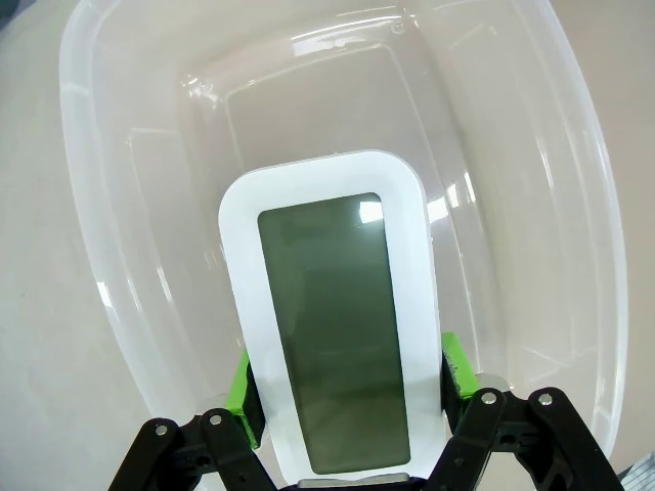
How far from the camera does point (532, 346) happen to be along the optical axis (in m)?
0.233

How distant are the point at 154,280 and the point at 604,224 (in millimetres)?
206

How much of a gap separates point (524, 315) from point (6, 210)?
0.426 m

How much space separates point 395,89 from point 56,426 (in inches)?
16.24

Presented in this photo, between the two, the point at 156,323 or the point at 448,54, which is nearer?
the point at 156,323

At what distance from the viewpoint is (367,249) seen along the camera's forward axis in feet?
0.363

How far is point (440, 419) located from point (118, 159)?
0.578ft

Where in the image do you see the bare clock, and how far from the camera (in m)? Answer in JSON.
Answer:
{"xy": [333, 338], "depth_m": 0.116}

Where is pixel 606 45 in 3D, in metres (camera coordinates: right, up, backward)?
(0.222, 0.162, -0.199)

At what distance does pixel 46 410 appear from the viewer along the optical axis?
0.854ft

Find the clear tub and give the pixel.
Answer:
[532, 154]

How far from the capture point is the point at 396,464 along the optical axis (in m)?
0.125

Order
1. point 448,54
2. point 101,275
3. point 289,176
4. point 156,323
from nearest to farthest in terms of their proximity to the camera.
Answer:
point 289,176, point 101,275, point 156,323, point 448,54

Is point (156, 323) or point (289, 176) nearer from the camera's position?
point (289, 176)

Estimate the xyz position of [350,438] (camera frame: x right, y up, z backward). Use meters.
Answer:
(0.009, -0.069, -0.123)

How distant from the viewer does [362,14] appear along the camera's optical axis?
20.5cm

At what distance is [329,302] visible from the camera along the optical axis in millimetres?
114

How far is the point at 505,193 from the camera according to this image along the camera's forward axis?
0.722 ft

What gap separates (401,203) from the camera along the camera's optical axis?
0.353ft
